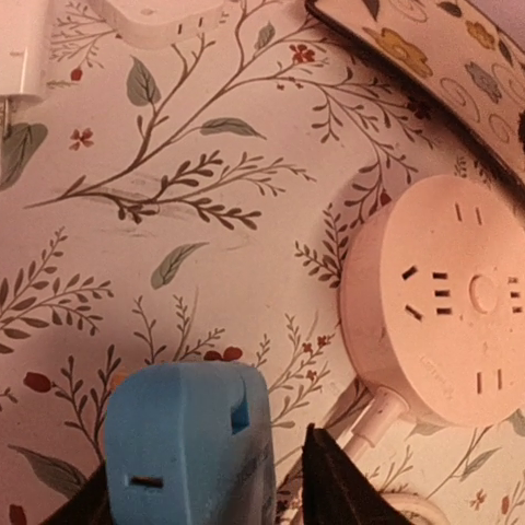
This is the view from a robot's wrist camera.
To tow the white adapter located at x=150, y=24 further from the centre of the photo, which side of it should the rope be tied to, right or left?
left
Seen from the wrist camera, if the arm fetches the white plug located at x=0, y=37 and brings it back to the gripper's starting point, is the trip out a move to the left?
yes
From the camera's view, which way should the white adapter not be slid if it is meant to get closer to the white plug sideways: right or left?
right
